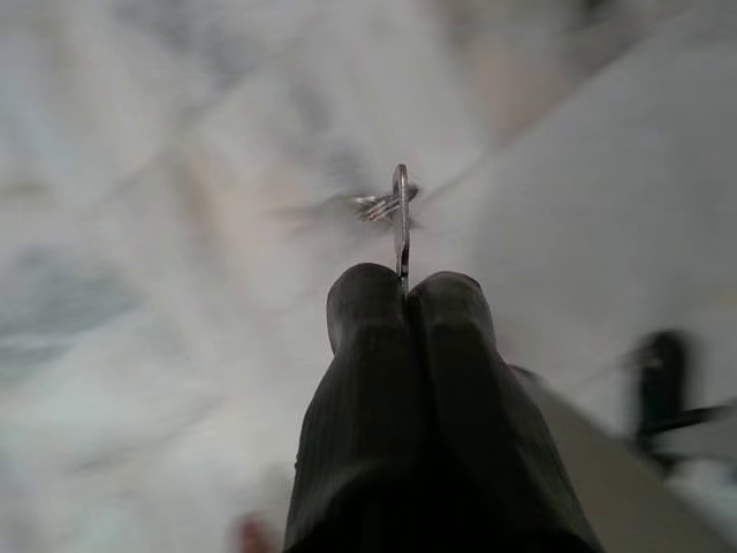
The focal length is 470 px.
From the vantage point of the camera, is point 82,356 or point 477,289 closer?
point 477,289

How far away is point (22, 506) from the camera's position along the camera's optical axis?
0.92 m

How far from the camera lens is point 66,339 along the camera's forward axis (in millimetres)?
880

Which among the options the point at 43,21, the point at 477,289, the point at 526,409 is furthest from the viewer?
the point at 43,21

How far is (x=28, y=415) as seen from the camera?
2.951 feet

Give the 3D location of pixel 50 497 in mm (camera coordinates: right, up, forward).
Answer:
(-628, -427, 917)

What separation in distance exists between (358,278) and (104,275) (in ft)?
3.03

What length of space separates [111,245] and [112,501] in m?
0.50

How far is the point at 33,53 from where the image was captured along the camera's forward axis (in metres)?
0.84

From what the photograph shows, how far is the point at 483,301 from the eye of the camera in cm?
8.9

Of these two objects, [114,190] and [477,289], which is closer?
[477,289]

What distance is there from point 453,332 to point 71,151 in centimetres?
100.2

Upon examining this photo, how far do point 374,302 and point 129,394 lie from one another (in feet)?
3.10

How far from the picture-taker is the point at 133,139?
2.810 feet

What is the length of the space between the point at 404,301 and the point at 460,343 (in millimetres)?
22

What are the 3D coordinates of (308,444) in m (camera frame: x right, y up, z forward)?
(-0.008, -0.022, 0.063)

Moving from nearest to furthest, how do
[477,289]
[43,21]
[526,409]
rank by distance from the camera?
[526,409], [477,289], [43,21]

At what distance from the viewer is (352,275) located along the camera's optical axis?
0.308 feet

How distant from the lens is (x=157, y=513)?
35.77 inches

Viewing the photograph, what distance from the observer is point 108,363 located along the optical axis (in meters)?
0.88

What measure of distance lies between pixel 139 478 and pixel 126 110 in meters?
0.70

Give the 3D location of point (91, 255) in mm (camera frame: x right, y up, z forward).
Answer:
(-521, 46, 870)
